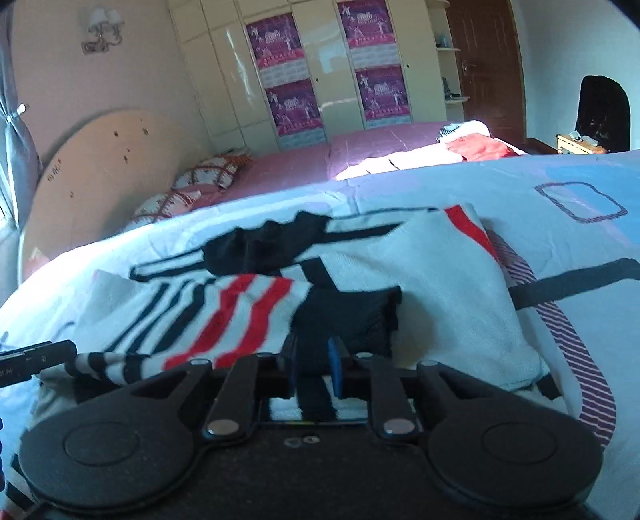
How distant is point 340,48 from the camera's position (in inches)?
71.85

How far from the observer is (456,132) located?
1.216 m

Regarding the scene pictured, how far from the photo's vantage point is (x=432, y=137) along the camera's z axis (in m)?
1.372

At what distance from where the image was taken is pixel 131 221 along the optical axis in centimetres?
110.8

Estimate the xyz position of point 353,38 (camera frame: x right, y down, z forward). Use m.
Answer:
(0.308, -1.817, 1.757)

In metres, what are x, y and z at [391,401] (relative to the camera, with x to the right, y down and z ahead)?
(0.019, 0.032, 0.067)

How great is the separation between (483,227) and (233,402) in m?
0.258

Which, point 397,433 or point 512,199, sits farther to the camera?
point 512,199

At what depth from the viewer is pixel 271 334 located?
0.199 m

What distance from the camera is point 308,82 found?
6.620ft

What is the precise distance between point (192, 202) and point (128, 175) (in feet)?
1.494

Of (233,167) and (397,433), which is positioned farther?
(233,167)

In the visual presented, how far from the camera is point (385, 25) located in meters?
1.661

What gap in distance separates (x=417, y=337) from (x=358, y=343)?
0.136ft

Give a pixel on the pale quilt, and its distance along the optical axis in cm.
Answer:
[560,240], 21.3 cm

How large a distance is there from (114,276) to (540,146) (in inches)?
136.24

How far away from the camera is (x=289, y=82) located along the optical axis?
6.639ft

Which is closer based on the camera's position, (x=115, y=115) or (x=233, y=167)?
(x=115, y=115)
